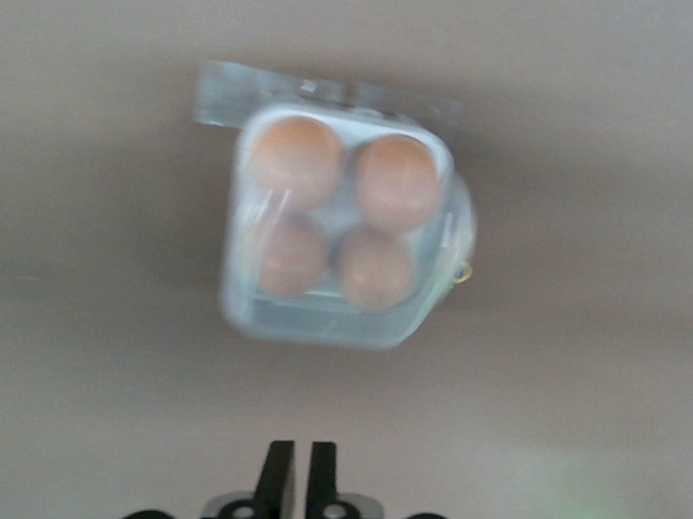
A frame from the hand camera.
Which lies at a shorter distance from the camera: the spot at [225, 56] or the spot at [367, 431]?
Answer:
The spot at [225, 56].
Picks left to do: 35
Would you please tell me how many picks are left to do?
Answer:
There are 35 picks left to do.
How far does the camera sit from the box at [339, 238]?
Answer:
~26.4 cm.
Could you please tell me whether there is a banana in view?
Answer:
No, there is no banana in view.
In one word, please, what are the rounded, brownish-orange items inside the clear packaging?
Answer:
Eggs
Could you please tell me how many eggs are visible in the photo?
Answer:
Four eggs
